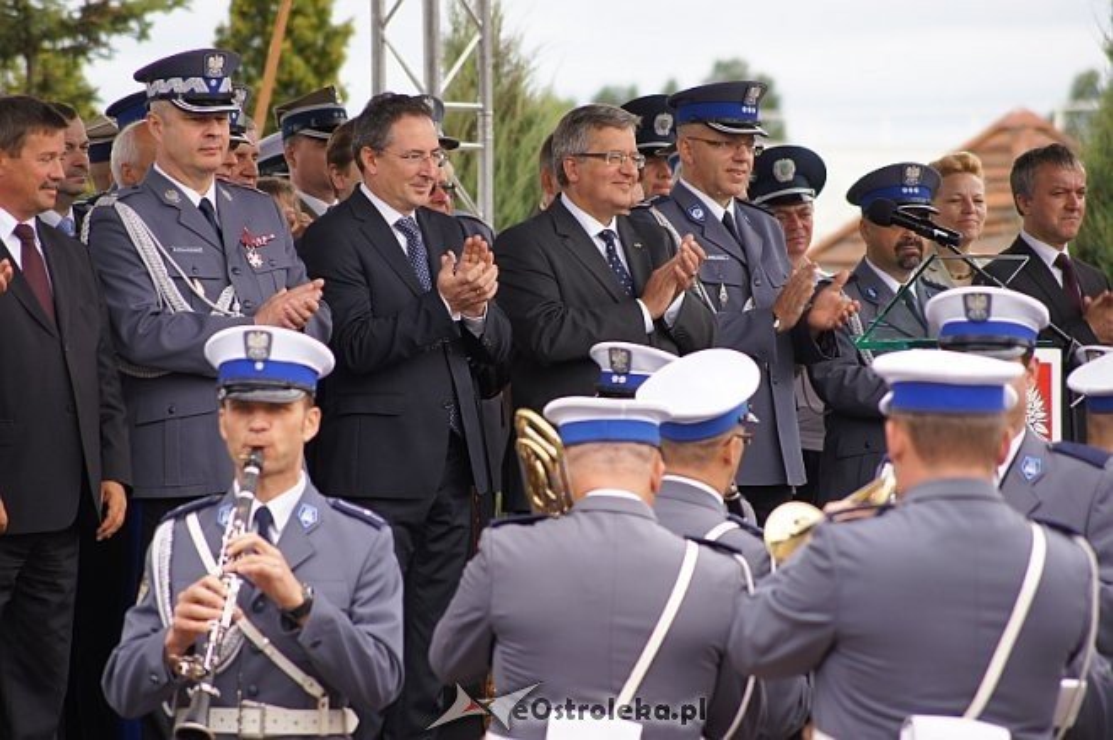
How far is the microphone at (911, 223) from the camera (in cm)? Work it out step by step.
Edges: (862, 209), (960, 242)
Physical span across the line of sight ~ 38.1 cm
Apparent span = sqrt((960 - 862)**2 + (242 - 209)**2) = 103 px
Focal length ~ 4320 px
Distance from the camera = focal length * physical span / apparent span = 4320 * 38.1 / 103 = 1598.0 cm
